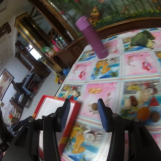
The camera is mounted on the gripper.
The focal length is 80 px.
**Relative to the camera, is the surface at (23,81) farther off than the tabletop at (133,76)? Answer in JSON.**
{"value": true}

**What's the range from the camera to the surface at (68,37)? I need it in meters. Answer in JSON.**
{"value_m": 1.408}

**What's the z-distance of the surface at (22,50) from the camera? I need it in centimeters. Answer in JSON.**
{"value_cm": 258.4}

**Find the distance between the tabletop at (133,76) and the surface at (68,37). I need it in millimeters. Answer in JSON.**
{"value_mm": 1564}

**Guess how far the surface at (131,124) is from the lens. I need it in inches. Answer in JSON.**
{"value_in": 2.3}

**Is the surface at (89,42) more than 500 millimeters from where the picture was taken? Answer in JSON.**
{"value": false}

